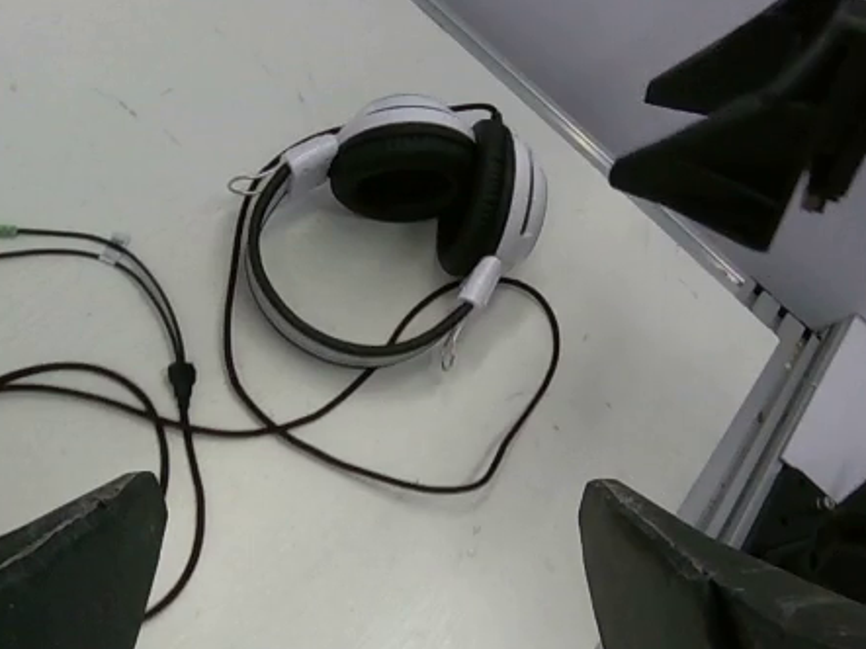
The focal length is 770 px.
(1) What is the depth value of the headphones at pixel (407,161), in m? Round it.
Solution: 0.48 m
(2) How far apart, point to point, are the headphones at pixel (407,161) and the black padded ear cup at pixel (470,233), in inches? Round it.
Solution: 2 in
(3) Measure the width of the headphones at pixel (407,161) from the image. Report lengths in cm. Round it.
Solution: 20 cm
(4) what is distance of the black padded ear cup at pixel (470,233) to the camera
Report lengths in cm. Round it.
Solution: 49 cm
